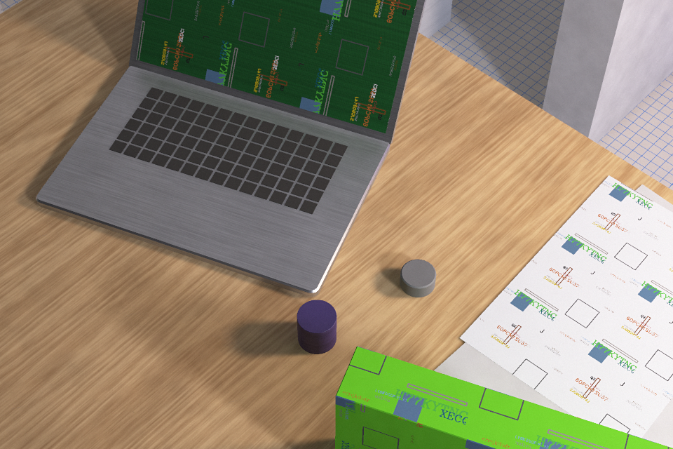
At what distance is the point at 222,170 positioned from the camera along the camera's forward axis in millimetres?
1359

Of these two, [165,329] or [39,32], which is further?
[39,32]

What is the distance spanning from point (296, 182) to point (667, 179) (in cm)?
109.3

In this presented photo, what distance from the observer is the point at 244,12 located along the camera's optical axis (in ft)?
4.58

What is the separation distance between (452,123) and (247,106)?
9.97 inches

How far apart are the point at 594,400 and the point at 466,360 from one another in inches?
5.36

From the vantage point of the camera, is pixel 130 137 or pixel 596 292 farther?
pixel 130 137

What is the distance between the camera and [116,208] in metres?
1.32

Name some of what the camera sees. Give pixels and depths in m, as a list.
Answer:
- laptop (245, 131): 1.396 m

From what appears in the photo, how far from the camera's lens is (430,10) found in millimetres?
2371

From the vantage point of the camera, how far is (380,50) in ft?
4.46

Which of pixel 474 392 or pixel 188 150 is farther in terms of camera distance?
pixel 188 150

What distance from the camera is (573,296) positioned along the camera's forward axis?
126.4 cm

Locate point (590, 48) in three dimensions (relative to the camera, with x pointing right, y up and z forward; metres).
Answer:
(0.451, 0.312, 2.046)

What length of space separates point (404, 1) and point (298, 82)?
16.5cm

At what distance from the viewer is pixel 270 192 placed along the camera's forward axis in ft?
4.39

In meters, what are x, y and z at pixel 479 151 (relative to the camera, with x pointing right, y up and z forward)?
(0.173, 0.089, 1.394)

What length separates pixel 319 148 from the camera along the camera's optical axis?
4.526 ft
